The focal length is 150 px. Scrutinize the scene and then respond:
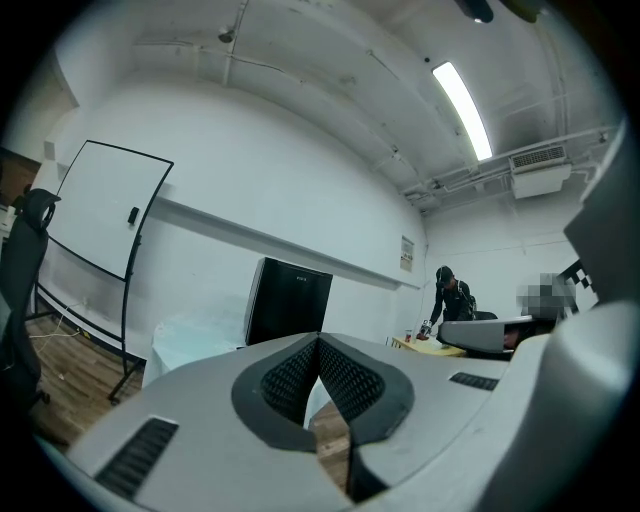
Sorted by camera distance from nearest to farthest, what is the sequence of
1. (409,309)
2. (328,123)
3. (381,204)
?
(328,123) < (381,204) < (409,309)

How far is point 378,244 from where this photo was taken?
1923 millimetres

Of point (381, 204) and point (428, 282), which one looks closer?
point (381, 204)

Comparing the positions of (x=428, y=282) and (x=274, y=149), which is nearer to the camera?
(x=274, y=149)

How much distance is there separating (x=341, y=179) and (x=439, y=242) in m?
2.347

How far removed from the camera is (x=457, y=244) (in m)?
2.198

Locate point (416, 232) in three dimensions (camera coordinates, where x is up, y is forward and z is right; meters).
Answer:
(0.447, 2.567, 1.849)

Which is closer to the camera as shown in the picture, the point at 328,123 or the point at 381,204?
the point at 328,123

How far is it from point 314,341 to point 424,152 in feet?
8.859

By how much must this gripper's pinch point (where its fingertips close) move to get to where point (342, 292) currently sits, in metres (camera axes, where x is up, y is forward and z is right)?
(-0.379, 1.626, 0.265)

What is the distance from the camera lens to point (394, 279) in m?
2.072

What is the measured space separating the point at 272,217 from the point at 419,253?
2664 millimetres

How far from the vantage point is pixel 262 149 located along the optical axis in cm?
122.9

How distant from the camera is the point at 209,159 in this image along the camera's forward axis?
3.236 feet

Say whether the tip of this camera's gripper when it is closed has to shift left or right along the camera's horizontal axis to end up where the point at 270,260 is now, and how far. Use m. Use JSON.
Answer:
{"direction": "left", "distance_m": 0.248}

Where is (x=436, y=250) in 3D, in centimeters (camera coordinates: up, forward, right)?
(10.6, 252.6, 229.8)

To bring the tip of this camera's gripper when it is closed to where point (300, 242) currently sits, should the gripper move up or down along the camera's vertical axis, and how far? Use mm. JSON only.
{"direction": "up", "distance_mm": 176}

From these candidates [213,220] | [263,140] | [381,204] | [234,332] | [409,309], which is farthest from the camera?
[409,309]

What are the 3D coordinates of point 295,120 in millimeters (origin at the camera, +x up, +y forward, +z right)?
(1631, 1441, -286)

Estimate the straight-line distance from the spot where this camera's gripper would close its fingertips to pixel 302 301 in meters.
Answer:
0.709

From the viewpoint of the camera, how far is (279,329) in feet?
2.336

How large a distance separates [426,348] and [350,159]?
7.823ft

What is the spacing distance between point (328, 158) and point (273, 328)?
1.824m

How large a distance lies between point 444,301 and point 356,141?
7.583 feet

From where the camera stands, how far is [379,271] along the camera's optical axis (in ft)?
6.195

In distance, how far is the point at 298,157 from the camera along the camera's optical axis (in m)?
1.420

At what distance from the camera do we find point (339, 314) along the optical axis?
1.693m
